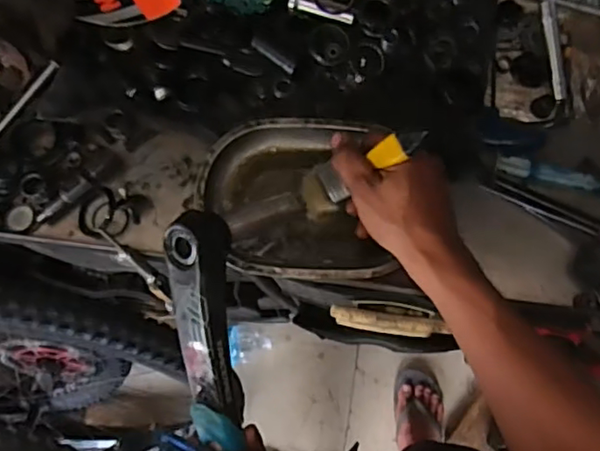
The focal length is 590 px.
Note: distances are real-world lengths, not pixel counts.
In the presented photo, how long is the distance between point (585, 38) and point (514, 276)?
26.3 cm

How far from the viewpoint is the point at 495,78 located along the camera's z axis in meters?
0.602

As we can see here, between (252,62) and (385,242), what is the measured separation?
0.883ft

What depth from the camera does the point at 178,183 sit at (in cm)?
60.8

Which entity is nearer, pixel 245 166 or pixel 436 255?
pixel 436 255

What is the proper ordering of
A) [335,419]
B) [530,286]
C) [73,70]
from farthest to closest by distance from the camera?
[335,419] → [73,70] → [530,286]

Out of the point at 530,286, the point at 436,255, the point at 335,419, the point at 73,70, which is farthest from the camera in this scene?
the point at 335,419

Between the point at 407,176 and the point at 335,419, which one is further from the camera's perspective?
the point at 335,419

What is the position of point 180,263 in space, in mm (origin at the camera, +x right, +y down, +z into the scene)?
(-88, 29, 466)

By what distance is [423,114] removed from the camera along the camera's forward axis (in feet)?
1.852

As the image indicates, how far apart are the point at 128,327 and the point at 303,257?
1.343 ft

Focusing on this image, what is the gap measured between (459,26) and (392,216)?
285 millimetres

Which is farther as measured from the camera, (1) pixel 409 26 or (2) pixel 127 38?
(2) pixel 127 38

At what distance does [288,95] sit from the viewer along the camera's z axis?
0.615m

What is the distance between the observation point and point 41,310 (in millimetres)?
831

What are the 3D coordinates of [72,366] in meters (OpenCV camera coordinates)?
(-0.409, 0.259, 1.139)

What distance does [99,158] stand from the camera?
621mm

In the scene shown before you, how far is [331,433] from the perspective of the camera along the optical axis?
4.433 feet

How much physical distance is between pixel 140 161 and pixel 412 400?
926mm

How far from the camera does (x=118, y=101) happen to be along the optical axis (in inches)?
24.23

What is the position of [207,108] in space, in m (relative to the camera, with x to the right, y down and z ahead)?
(-0.089, -0.119, 0.613)

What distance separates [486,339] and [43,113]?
1.566 ft

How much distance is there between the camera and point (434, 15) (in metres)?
0.624
